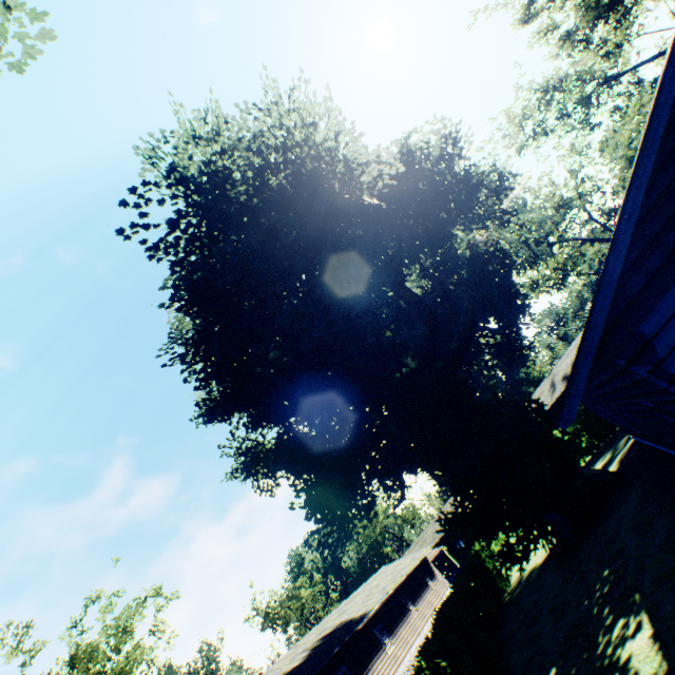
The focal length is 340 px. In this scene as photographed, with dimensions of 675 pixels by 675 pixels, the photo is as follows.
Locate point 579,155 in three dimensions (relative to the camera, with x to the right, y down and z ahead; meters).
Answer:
(22.14, -16.64, 30.88)

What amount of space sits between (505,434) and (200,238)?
17288mm

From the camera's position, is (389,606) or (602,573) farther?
(389,606)

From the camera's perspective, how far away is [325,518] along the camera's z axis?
22625mm

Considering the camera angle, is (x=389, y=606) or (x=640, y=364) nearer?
(x=640, y=364)

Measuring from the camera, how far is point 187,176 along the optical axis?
12.5 m

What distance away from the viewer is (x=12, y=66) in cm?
600

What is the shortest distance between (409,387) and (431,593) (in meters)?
24.3

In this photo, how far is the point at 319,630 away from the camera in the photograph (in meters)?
25.8

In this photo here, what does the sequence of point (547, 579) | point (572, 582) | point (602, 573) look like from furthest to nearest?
point (547, 579) → point (572, 582) → point (602, 573)

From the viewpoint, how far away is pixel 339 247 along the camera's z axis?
1741 cm

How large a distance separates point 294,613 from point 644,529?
72749 mm

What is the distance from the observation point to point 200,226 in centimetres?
1338

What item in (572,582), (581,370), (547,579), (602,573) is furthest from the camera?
(547,579)

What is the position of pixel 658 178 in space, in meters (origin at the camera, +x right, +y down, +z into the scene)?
(4.80, -2.37, 5.05)

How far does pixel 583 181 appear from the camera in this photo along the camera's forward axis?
37750mm

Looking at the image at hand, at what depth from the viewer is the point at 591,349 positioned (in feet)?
15.4

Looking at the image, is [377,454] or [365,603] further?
[365,603]

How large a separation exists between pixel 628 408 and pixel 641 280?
5.98 metres

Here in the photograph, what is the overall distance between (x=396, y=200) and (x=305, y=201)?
6690 mm

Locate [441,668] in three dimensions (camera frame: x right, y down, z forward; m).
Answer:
(3.01, 9.57, 9.77)

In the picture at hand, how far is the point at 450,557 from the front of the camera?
38031 millimetres

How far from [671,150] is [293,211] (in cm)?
946
